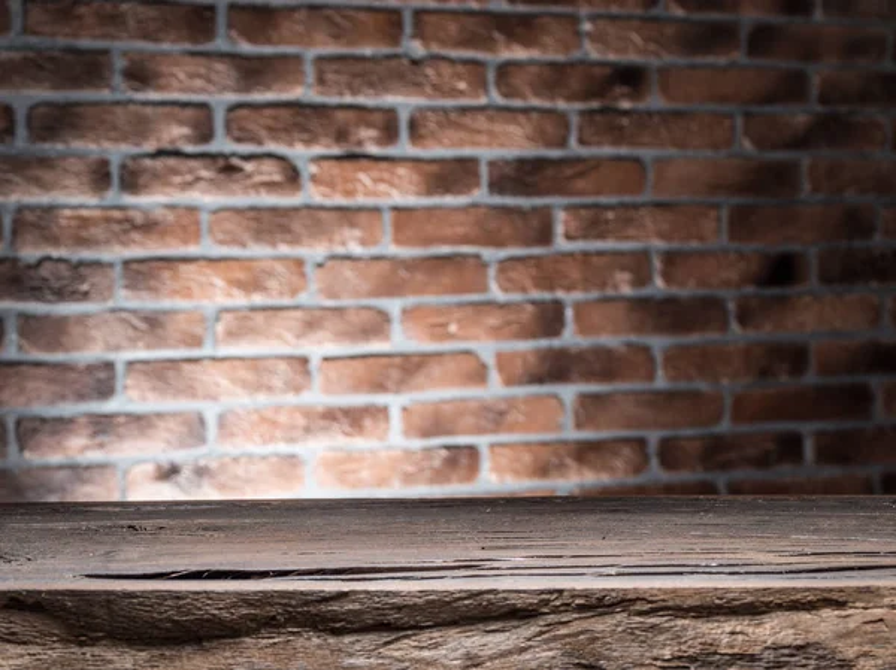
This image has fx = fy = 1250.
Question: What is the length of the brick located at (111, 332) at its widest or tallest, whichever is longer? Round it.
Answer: 21 centimetres.

